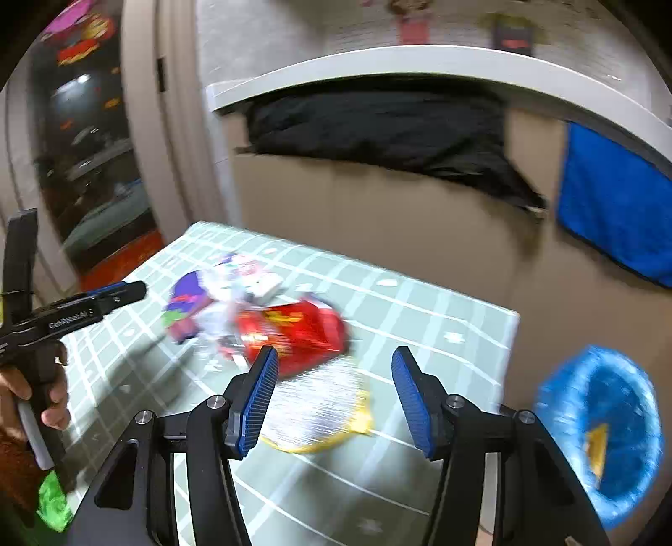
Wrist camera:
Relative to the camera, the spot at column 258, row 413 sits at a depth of 8.0 centimetres.
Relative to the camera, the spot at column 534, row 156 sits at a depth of 26.0 centimetres.
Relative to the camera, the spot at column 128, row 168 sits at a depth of 101.8 centimetres.
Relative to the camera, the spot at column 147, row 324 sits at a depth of 30.0 centimetres.
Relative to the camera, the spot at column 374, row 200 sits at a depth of 51.4 centimetres.
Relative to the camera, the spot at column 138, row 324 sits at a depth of 30.1 centimetres.
